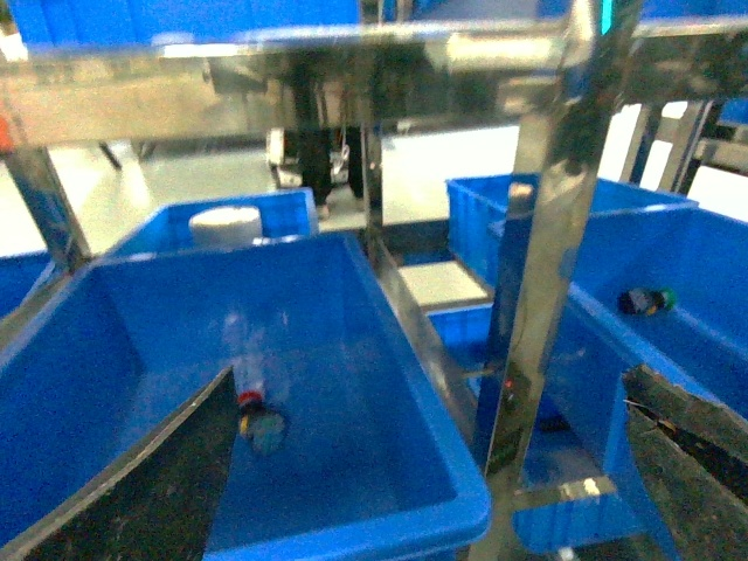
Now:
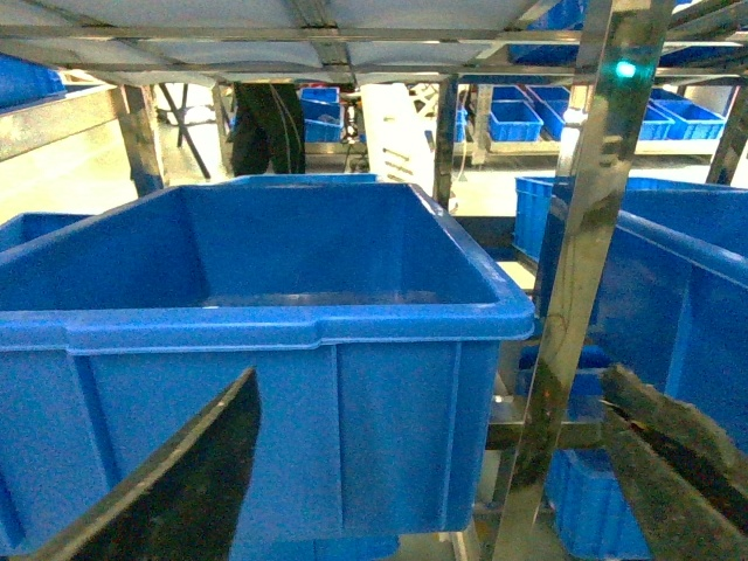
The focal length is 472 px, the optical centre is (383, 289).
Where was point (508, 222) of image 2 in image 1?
[442, 227]
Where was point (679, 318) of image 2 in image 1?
[615, 395]
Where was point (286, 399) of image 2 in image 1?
out of view
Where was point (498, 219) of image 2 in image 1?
[430, 224]
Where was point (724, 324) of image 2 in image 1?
hidden
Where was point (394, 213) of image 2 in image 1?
[331, 266]
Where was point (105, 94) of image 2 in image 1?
out of view
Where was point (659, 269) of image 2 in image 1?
[595, 344]
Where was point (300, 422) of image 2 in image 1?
out of view
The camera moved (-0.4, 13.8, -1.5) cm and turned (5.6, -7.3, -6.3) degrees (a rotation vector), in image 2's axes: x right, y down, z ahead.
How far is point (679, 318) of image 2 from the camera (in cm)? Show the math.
In image 1: (615, 395)
Lens distortion: small
Corrected for the turn = (615, 395) rotated by (-5.6, 7.3, 6.3) degrees = (686, 486)
Disparity in y = 486 − 318 = 168 px
Pixels from centre = 486 − 289 = 197 px
Depth = (focal length × move down − pixels from centre × move ahead) ÷ disparity = (472 × 13.8 − 197 × (-1.5)) ÷ 168 = (6513.6 − (-295.5)) ÷ 168 = 6809.1 ÷ 168 = 40.5 cm
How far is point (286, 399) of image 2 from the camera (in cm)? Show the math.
In image 1: out of view, so can't triangulate
Estimated depth ≈ 25.3 cm
